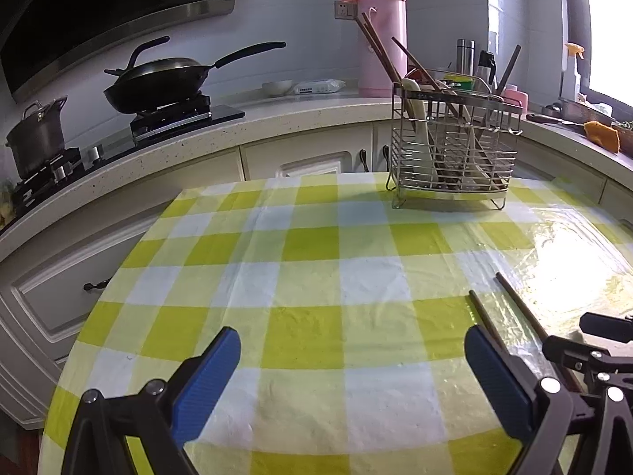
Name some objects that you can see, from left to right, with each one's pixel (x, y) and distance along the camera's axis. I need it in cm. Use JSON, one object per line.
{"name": "white bowl", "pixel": [279, 88], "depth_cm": 78.1}
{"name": "brown wooden chopstick", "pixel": [387, 66], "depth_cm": 27.8}
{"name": "metal wire utensil basket", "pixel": [461, 144], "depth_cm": 28.0}
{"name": "brown wooden chopstick", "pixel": [570, 381], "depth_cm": 13.6}

